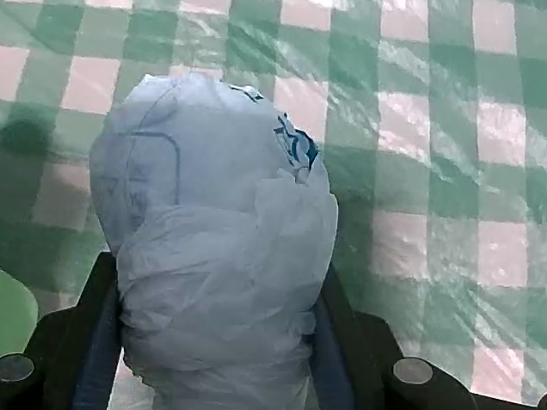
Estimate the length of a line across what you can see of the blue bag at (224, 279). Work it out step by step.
Physical size ≈ 4.3 cm
Edges: (122, 301), (332, 256)
Size in the image = √((332 - 122)² + (301 - 256)²) = 215 px
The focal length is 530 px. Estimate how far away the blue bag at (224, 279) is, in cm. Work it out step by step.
Depth = focal length · physical size / size in the image = 530 · 4.3 / 215 = 10.6 cm
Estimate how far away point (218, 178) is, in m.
0.101
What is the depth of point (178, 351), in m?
0.097
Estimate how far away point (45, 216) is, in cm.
27.1
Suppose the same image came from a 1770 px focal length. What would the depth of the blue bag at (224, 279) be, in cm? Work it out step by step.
Depth = focal length · physical size / size in the image = 1770 · 4.3 / 215 = 35.4 cm
